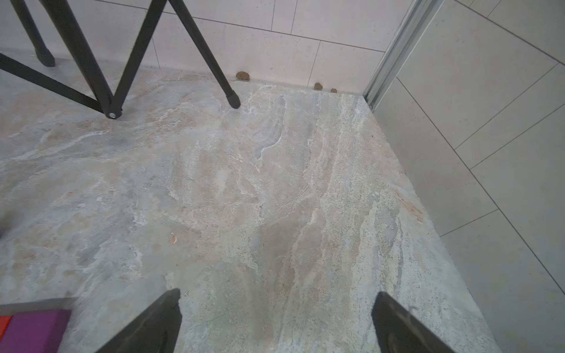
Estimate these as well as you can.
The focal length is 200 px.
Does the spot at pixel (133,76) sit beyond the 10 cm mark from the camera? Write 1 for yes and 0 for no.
1
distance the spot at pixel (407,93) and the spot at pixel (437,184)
17.6 cm
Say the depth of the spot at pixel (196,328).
17.3 cm
